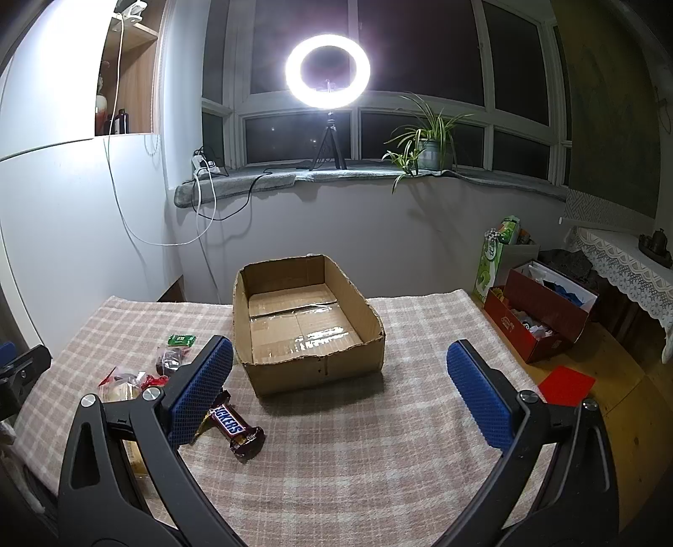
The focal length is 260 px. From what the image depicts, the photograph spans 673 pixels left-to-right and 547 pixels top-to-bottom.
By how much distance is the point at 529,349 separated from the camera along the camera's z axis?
21.45 inches

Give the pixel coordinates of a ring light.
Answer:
[327,70]

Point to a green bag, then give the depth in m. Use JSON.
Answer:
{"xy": [490, 261], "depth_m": 0.786}

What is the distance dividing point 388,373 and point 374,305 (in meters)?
0.153

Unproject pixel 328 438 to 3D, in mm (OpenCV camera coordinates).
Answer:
(-10, 172, 218)

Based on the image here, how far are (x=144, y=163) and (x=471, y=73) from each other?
1817mm

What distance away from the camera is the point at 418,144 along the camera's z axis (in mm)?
656

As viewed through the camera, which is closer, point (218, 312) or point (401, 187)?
point (218, 312)

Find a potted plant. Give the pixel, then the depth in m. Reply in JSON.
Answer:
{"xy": [429, 143], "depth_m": 0.657}

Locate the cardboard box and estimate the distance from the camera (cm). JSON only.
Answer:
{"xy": [306, 324], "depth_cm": 39.1}

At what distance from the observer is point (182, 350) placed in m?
0.316

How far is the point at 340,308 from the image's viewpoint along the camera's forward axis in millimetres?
428

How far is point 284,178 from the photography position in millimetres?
717

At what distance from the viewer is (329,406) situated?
25.8 centimetres

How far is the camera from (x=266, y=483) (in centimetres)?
16.7

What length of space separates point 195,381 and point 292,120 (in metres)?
1.539

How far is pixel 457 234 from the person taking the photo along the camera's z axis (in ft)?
2.666

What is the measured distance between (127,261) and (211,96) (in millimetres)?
1005

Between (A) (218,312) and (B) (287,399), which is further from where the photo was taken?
(A) (218,312)

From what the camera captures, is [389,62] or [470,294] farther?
[389,62]

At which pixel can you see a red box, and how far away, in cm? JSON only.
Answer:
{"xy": [543, 316], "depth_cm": 57.3}

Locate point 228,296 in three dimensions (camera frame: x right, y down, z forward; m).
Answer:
(-0.397, 0.110, 0.878)
